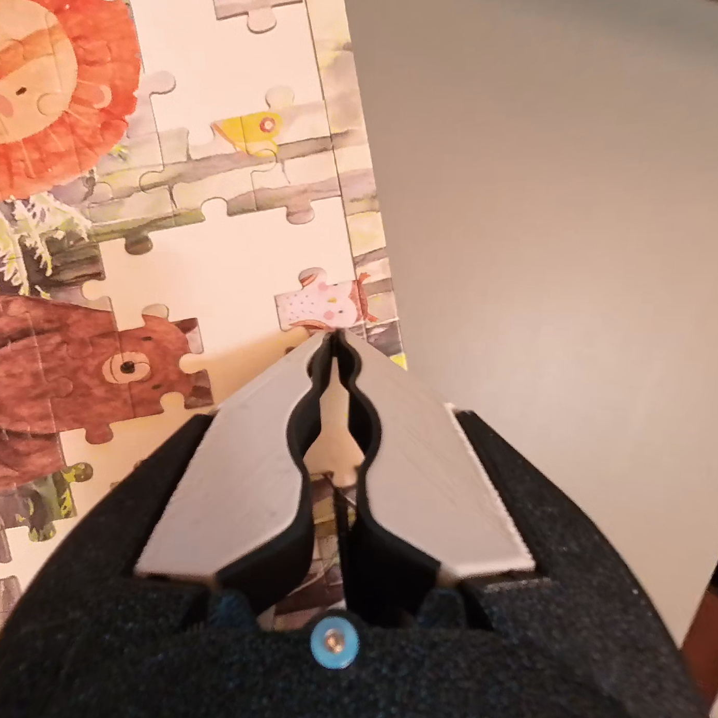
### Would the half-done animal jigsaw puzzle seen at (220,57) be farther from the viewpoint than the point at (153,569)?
Yes.

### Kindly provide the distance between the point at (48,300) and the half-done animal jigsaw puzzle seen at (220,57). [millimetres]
Approx. 111 mm.

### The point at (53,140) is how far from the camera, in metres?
Approx. 0.154 m.

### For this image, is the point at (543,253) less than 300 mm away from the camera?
Yes.

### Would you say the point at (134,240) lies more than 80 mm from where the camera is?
Yes.

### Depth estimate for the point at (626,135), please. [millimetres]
Approx. 158 mm.

